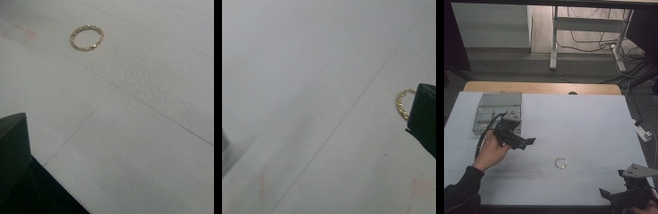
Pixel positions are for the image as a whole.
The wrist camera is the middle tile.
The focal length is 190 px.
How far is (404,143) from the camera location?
0.207 metres

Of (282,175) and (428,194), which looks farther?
(428,194)

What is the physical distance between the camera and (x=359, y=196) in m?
0.173

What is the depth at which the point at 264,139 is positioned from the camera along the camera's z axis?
176 millimetres

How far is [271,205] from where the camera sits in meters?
0.152

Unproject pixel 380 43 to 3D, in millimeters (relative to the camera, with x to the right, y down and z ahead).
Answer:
(66, -84, 268)

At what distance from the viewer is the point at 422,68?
0.262 meters

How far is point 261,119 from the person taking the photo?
0.184 m

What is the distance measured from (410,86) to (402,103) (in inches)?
1.17

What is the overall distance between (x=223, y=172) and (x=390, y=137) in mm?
161

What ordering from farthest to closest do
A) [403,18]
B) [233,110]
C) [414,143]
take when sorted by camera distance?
[403,18]
[414,143]
[233,110]

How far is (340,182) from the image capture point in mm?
174

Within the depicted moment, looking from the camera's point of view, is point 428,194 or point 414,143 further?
point 414,143

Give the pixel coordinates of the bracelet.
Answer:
(402,102)

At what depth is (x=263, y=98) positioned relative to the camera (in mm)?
194

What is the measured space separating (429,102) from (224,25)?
24.9 centimetres

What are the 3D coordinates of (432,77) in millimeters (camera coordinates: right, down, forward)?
(125, -37, 259)

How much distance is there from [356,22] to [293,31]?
90mm
